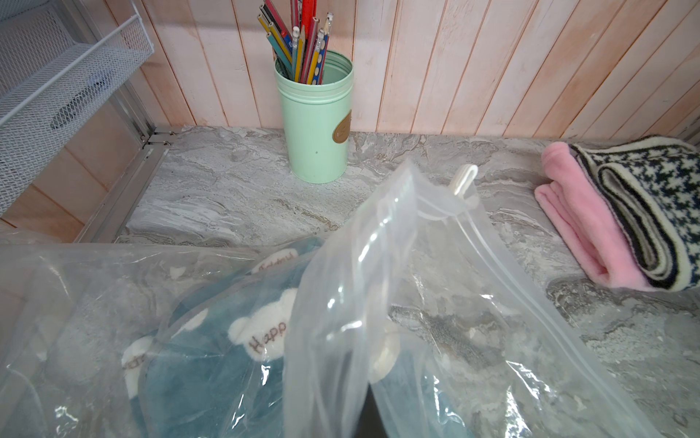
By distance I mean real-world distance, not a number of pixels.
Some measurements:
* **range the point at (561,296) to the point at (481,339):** 13.6 centimeters
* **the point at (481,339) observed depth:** 28.3 centimeters
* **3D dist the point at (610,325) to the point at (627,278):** 5.9 centimeters
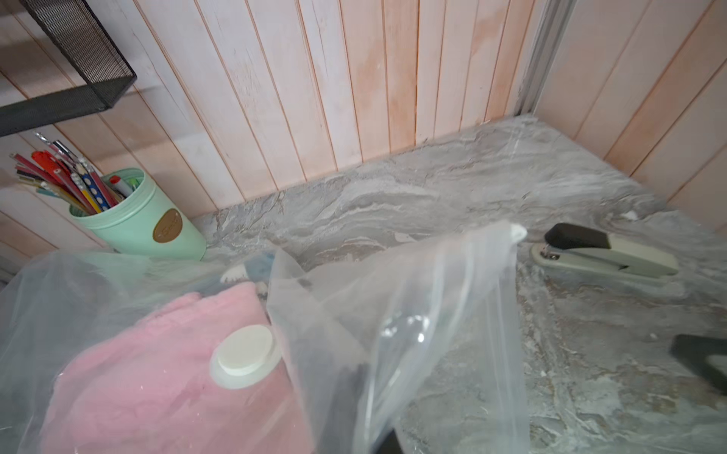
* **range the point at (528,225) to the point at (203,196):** 60.9 centimeters
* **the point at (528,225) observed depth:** 41.1 centimeters
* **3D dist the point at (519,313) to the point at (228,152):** 54.3 centimeters
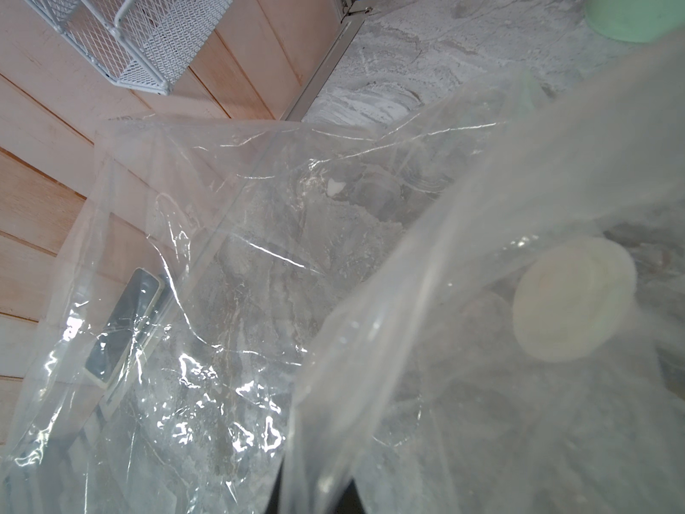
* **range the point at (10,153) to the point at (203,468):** 31.4 centimeters
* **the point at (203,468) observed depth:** 21.0 centimeters
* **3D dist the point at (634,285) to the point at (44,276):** 48.9 centimeters
